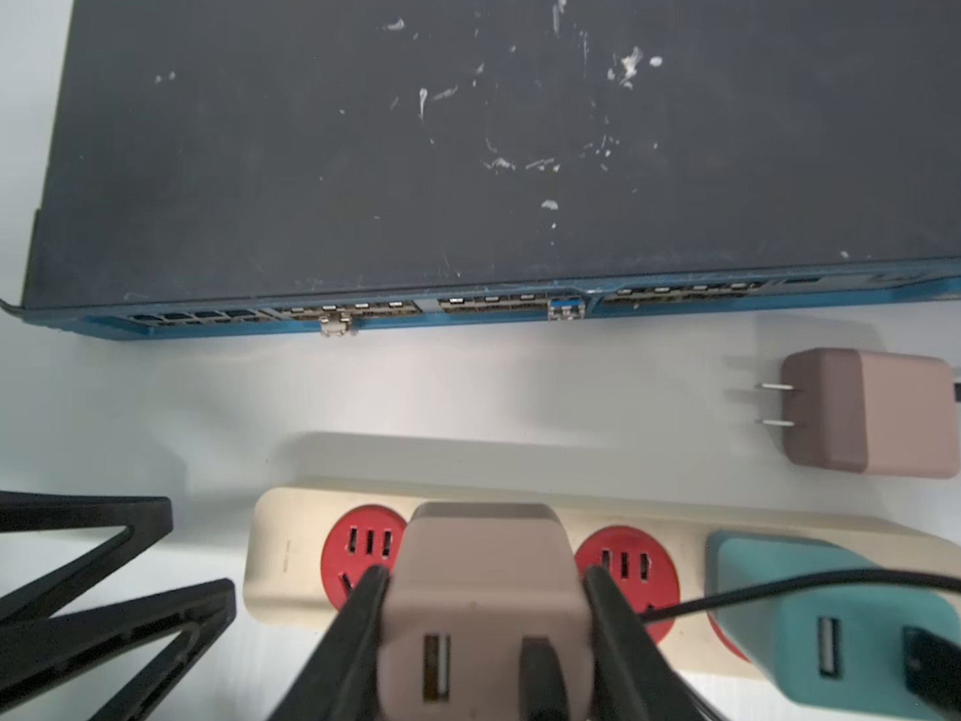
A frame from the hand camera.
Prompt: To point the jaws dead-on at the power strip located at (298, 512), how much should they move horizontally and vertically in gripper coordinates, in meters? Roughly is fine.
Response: 0.07m left, then 0.04m down.

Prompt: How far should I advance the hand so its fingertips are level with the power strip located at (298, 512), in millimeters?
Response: Roughly 60mm.

